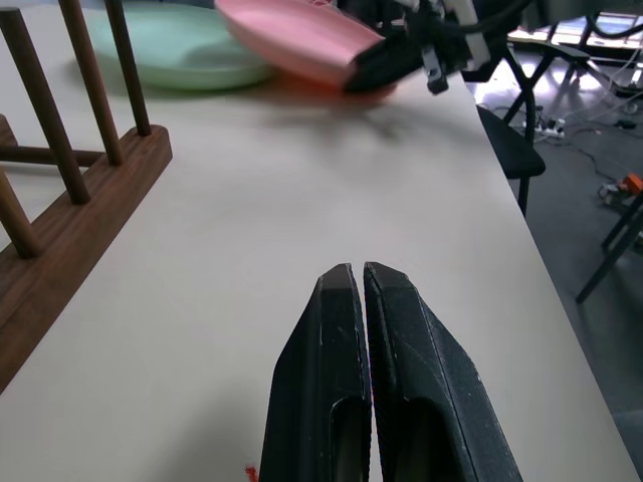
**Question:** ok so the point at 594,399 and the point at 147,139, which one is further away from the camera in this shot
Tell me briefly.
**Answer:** It would be the point at 147,139.

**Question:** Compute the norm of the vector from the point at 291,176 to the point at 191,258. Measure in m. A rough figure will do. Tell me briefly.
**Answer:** About 0.09 m, straight-line.

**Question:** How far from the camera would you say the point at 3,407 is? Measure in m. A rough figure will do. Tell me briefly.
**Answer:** It's 0.13 m away.

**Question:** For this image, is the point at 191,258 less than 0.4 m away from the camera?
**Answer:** yes

